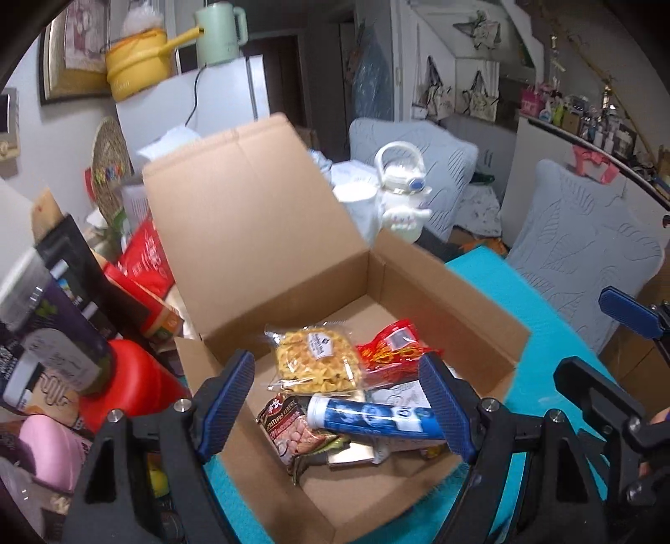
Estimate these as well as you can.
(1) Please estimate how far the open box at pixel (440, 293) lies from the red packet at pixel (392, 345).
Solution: Around 8.7 centimetres
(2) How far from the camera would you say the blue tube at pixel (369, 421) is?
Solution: Around 18.0 centimetres
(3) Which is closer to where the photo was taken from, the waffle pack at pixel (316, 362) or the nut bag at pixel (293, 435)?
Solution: The nut bag
